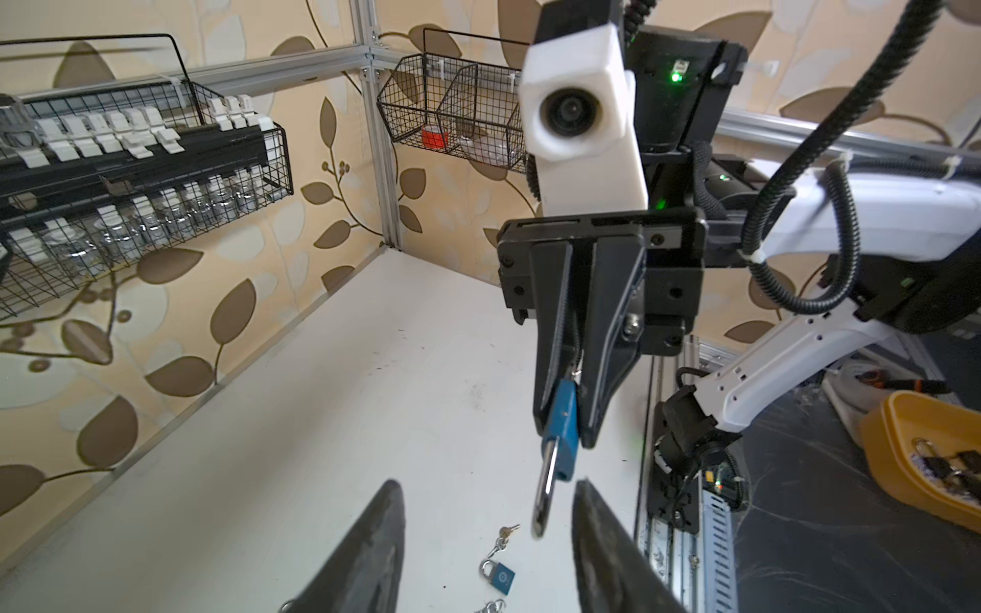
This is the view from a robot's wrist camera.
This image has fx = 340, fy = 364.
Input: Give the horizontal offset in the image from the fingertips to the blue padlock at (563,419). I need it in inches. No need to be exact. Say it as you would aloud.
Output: Right one inch
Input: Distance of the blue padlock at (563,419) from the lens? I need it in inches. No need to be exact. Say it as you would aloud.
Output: Five inches
